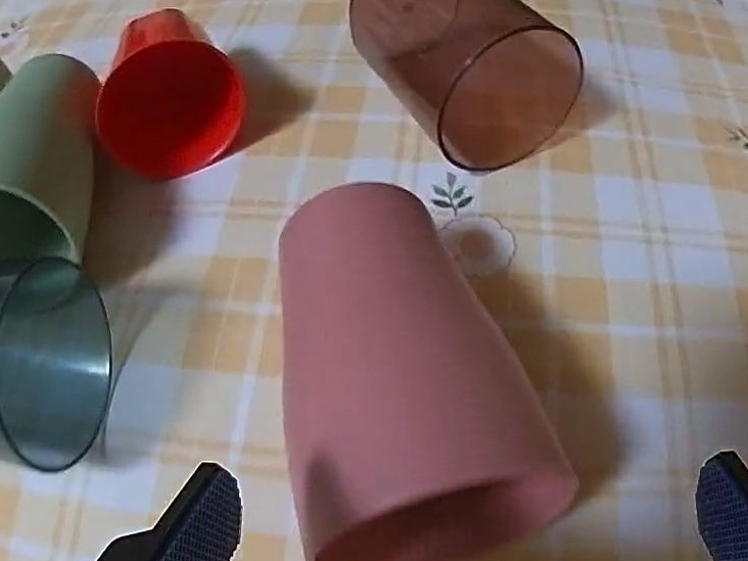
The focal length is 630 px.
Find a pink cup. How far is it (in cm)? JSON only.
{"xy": [424, 455], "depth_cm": 13.0}
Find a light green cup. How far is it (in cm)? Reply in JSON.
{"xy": [39, 178], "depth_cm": 18.5}
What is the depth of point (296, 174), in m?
0.262
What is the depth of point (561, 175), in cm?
26.8
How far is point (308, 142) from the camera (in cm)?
27.2
